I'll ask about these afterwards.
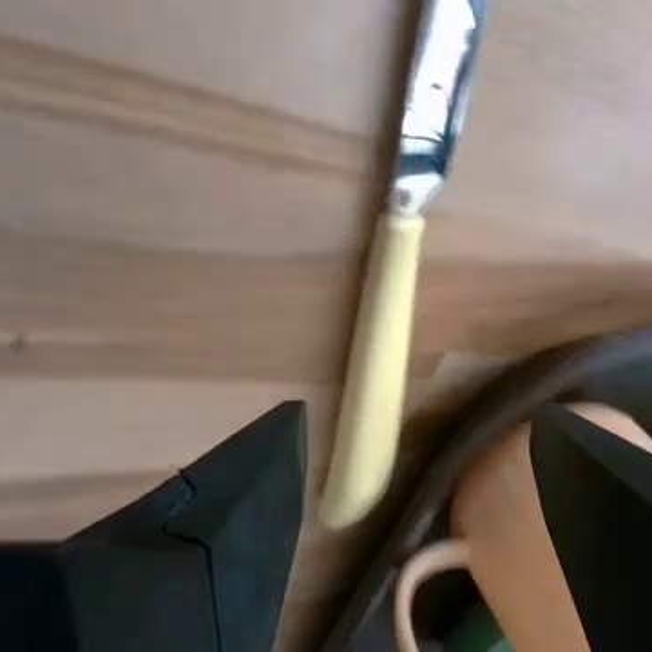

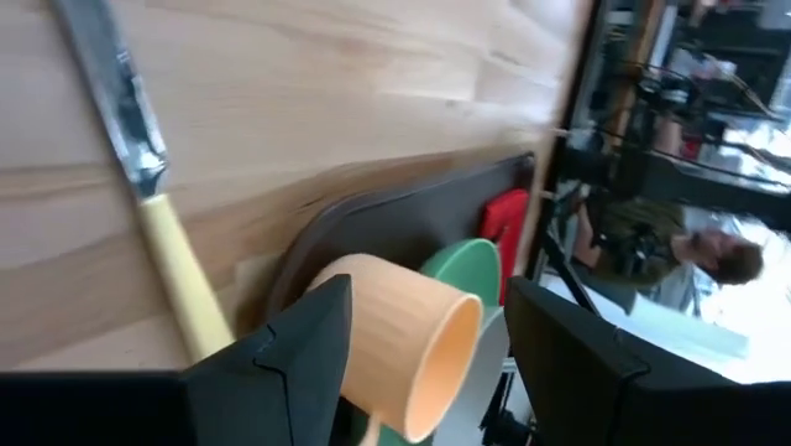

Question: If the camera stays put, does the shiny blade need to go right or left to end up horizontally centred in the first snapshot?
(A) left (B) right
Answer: A

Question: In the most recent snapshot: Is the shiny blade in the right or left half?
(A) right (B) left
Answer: B

